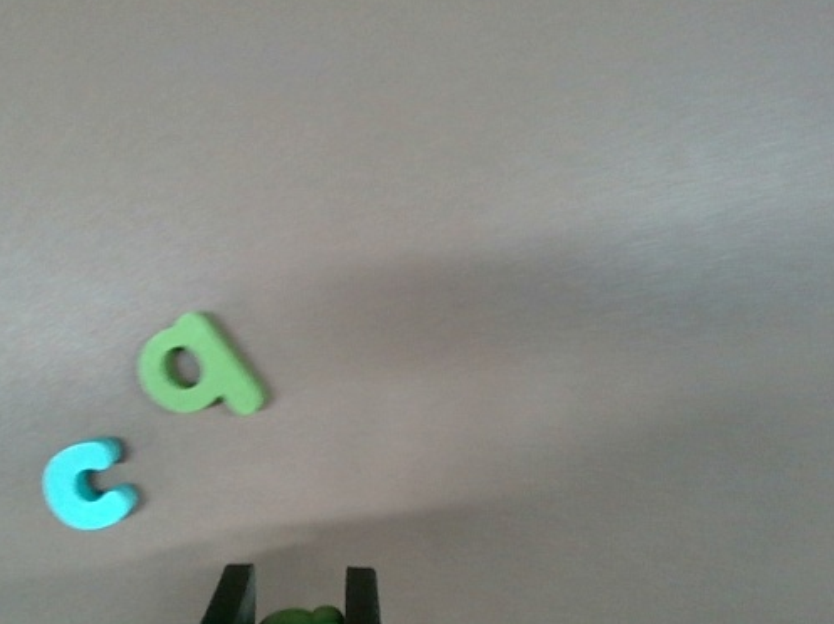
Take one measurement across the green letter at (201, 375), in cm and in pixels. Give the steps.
True span ≈ 2.5 cm
Endpoints: (162, 405), (233, 352)
Apparent span = √((233 - 162)² + (405 - 352)²) = 89 px
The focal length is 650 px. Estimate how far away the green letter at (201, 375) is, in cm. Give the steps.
Distance = focal length × true span / apparent span = 650 × 2.5 / 89 = 18.3 cm
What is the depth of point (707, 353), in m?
0.184
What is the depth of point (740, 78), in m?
0.177
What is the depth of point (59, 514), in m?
0.181
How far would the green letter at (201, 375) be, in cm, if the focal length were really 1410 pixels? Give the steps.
Distance = focal length × true span / apparent span = 1410 × 2.5 / 89 = 39.6 cm
